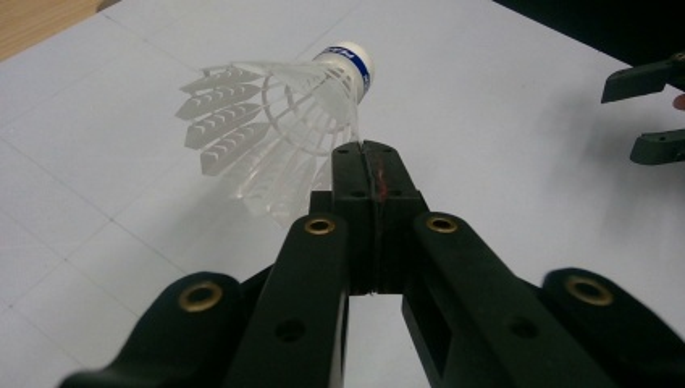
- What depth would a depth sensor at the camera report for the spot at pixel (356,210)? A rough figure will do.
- Its depth is about 9 cm.
